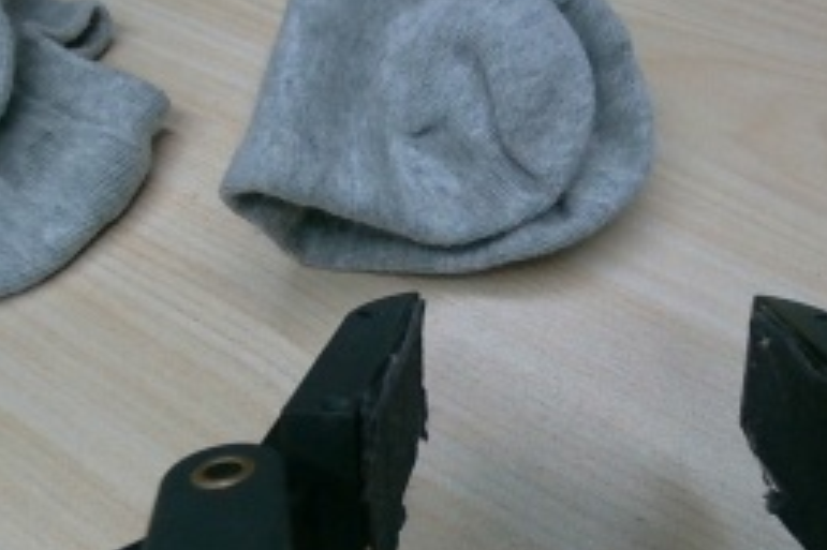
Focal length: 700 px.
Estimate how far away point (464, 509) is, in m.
0.120
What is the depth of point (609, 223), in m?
0.152
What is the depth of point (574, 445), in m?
0.126
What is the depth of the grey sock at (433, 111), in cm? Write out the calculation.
Physical size ≈ 7.7 cm
Endpoints: (267, 71), (649, 165)
Apparent size = √((649 − 267)² + (165 − 71)²) = 393 px
Depth = focal length × physical size / apparent size = 700 × 7.7 / 393 = 13.7 cm
